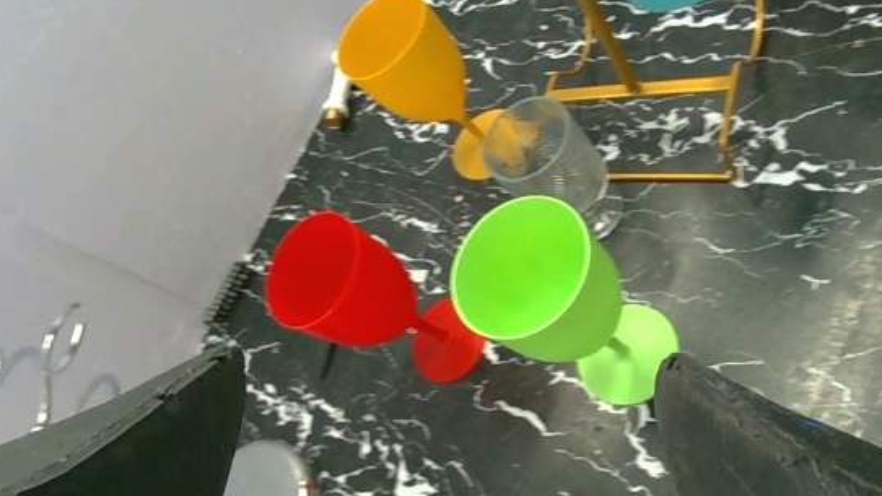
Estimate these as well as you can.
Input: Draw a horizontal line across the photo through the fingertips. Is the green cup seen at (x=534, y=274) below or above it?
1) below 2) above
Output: 2
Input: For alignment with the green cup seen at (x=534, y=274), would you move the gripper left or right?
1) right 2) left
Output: 1
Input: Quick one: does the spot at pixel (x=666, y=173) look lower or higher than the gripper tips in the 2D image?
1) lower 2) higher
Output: 2
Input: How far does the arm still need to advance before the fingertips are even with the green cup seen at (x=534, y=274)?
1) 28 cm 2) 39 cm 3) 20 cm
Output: 3
